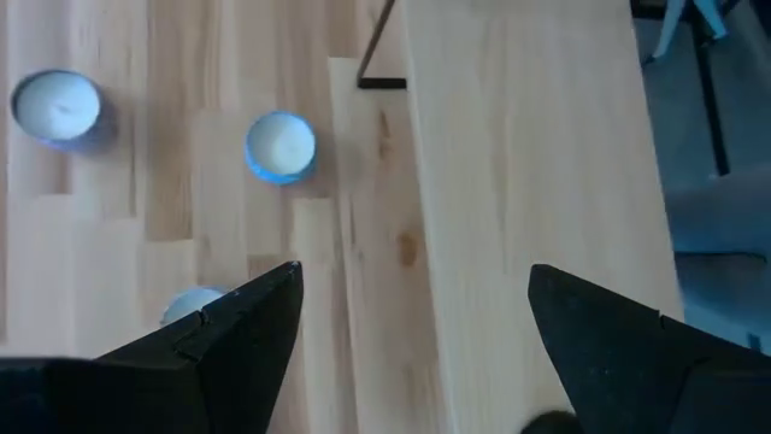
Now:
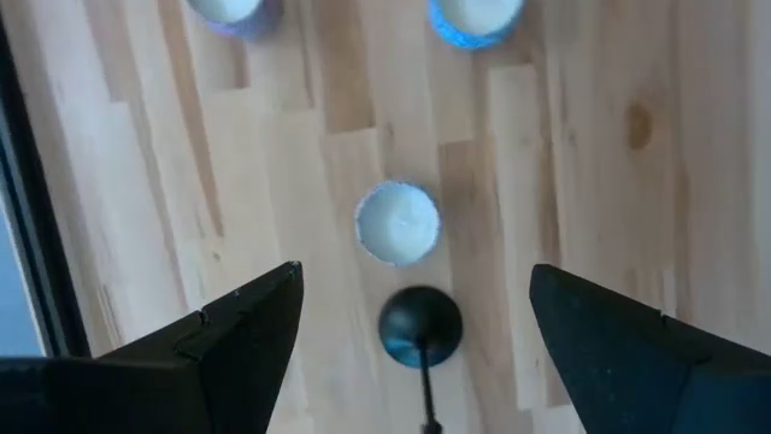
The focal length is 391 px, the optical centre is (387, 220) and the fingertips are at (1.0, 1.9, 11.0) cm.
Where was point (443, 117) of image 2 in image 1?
[254, 235]
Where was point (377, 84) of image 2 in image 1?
[198, 204]
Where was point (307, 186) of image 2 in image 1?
[116, 288]
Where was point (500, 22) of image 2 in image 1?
[301, 165]
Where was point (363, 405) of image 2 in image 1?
out of view
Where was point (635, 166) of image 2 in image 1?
[407, 280]
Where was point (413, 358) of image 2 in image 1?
out of view
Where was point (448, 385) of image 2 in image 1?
out of view
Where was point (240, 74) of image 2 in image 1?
[62, 182]
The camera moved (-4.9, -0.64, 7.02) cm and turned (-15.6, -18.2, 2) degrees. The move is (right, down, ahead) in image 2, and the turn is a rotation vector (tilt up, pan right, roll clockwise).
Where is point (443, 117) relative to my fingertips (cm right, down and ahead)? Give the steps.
In image 1: (254, 235)
Lens distortion: small
Without the rotation = (254, 235) rotated by (15.6, 18.2, -2) degrees = (381, 130)
Disparity in x = 381 − 443 = -62 px
Pixels from centre = 381 − 387 = -6 px
Depth = (focal length × move right − pixels from centre × move ahead) ÷ disparity = (391 × (-4.9) − (-6) × 7.02) ÷ (-62) = (-1915.9 − (-42.12)) ÷ (-62) = -1873.78 ÷ (-62) = 30.2 cm
Right of the camera = (x − centre x) × depth ÷ focal length = (443 − 387) × 30.2 ÷ 391 = 4.3 cm
Down from the camera = (y − centre y) × depth ÷ focal length = (117 − 220) × 30.2 ÷ 391 = -8.0 cm
Offset = (right, down, depth) − fingertips = (4.3, -8.0, 30.2) − (1.0, 1.9, 11.0) = (3.3, -9.9, 19.2) cm
Between the fingers? no
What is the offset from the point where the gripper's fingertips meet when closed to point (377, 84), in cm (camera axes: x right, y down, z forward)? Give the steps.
In image 1: (198, 204)
Lens distortion: small
Without the rotation = (198, 204) rotated by (15.6, 18.2, -2) degrees = (328, 104)
Disparity in x = 328 − 377 = -49 px
Pixels from centre = 328 − 387 = -59 px
Depth = (focal length × move right − pixels from centre × move ahead) ÷ disparity = (391 × (-4.9) − (-59) × 7.02) ÷ (-49) = (-1915.9 − (-414.18)) ÷ (-49) = -1501.72 ÷ (-49) = 30.6 cm
Right of the camera = (x − centre x) × depth ÷ focal length = (377 − 387) × 30.6 ÷ 391 = -0.8 cm
Down from the camera = (y − centre y) × depth ÷ focal length = (84 − 220) × 30.6 ÷ 391 = -10.6 cm
Offset = (right, down, depth) − fingertips = (-0.8, -10.6, 30.6) − (1.0, 1.9, 11.0) = (-1.8, -12.5, 19.6) cm
Between the fingers? no
